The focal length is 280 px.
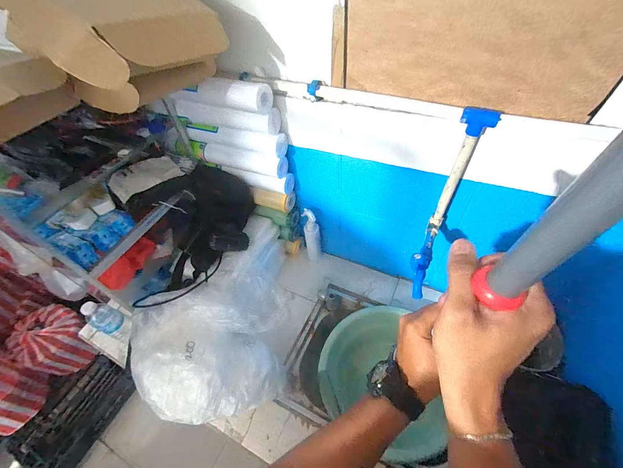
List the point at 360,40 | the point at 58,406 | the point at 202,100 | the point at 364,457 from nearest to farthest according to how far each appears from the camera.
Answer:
the point at 364,457 → the point at 360,40 → the point at 202,100 → the point at 58,406

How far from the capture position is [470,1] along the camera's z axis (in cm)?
40.2

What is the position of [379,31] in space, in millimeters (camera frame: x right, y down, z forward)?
(114, -340, 470)

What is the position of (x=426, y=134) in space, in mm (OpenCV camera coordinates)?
(245, -212, 597)

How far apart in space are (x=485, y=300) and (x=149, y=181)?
78.5 cm

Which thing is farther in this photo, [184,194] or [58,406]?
[58,406]

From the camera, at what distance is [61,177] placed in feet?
2.021

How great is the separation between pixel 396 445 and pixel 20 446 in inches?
75.64

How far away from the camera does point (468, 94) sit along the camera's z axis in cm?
48.7

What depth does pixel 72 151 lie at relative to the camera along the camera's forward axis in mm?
640

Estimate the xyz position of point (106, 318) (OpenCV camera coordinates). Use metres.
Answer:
(-0.576, 0.237, 0.787)

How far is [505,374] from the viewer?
221 mm

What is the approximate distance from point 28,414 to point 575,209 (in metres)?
2.238

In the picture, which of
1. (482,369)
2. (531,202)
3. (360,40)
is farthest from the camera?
(531,202)

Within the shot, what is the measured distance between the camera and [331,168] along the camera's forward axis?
2.517 feet

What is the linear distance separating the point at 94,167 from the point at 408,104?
29.05 inches

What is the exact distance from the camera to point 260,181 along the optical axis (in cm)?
81.4

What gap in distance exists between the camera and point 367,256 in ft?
3.014

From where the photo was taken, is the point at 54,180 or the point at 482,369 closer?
the point at 482,369

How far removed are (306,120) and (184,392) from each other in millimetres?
671

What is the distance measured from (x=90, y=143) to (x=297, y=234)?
617mm

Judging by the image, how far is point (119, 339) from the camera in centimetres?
85.2

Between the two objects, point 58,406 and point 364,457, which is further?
point 58,406
